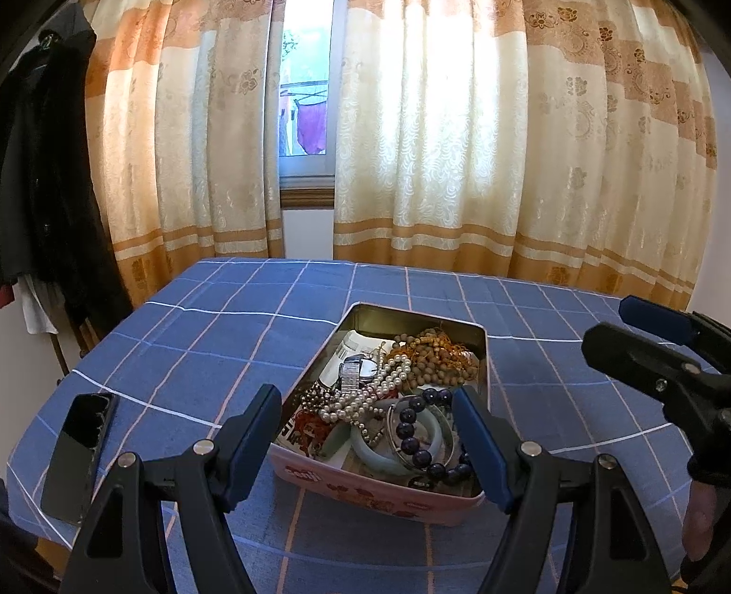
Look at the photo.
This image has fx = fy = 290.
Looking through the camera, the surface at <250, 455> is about 0.074 m away.
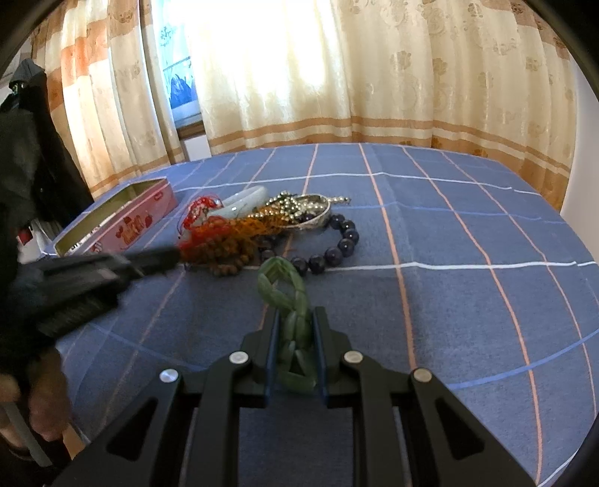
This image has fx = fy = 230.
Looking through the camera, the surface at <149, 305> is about 0.165 m away.
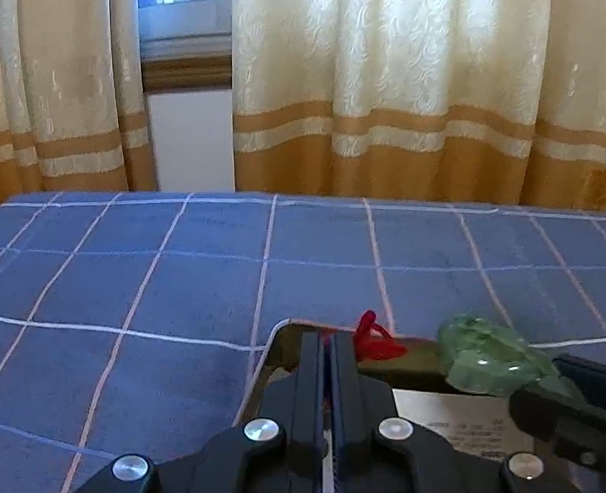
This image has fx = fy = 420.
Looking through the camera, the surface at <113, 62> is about 0.632 m away.
